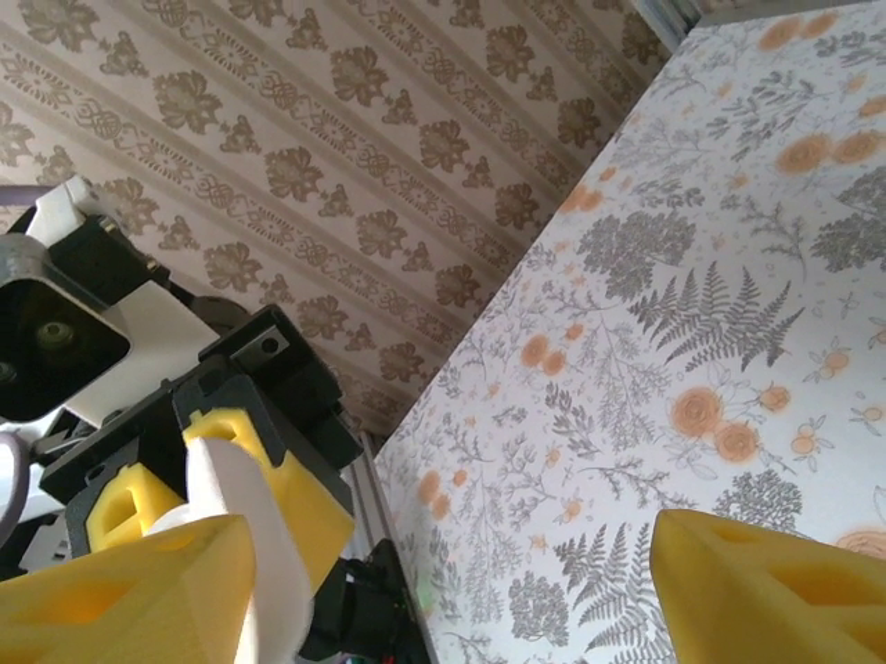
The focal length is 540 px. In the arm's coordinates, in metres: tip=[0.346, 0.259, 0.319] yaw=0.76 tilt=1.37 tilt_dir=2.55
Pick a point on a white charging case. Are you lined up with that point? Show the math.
White charging case: pixel (278, 583)
Going straight down, the gripper lands: below the picture
Gap right in the picture: about -0.035 m
Gap up in the picture: about 0.000 m
Picture right, in the arm's axes = (cos(yaw), sin(yaw)) = (cos(0.76), sin(0.76)) = (0.725, 0.689)
Picture up, in the arm's axes = (-sin(yaw), cos(yaw)) = (-0.689, 0.725)
Move = gap right * picture right + gap up * picture up = -0.035 * (0.725, 0.689) + 0.000 * (-0.689, 0.725) = (-0.025, -0.024) m
Goal = tip + move = (0.346, 0.259) + (-0.025, -0.024) = (0.321, 0.235) m
Distance to move = sqrt((-0.025)^2 + (-0.024)^2) = 0.035 m
Lined up (within 0.02 m)? 0.035 >= 0.02, so no
